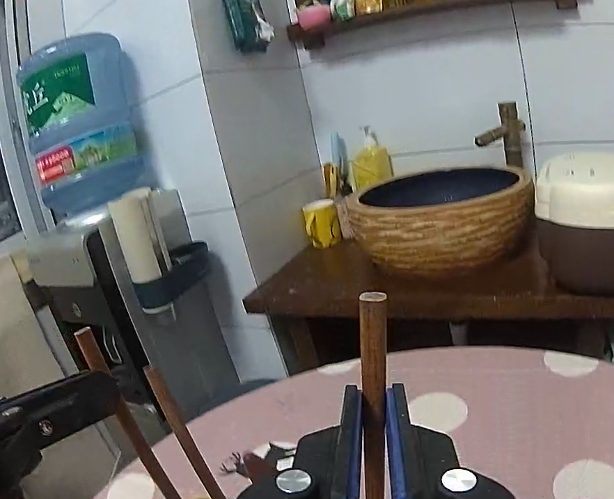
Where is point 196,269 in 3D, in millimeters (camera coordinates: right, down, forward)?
(-237, 40, 896)

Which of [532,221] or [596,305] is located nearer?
[596,305]

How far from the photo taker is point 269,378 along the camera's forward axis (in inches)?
41.35

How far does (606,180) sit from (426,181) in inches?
20.20

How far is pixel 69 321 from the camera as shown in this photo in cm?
92.5

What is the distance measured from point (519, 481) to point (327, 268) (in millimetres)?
673

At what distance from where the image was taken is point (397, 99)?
1058 millimetres

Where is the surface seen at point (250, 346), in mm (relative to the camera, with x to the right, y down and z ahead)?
(-147, 242, 1064)

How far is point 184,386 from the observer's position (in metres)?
0.96

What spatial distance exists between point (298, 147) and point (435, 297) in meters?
0.61

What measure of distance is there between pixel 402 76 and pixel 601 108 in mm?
510

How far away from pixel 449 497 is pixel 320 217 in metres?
1.03

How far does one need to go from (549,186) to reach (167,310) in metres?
0.75

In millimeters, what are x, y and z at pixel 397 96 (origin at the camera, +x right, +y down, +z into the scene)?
(226, -405, 1055)

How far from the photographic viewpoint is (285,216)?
1076 millimetres

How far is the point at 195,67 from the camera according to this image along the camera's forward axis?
832 mm

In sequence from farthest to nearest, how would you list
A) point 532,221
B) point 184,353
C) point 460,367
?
point 184,353 > point 532,221 > point 460,367

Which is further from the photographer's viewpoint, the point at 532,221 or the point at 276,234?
the point at 276,234

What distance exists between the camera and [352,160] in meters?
1.12

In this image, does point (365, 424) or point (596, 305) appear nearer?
point (365, 424)

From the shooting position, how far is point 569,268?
564mm

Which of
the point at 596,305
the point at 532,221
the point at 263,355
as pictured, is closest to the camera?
the point at 596,305

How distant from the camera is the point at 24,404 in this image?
0.12 meters
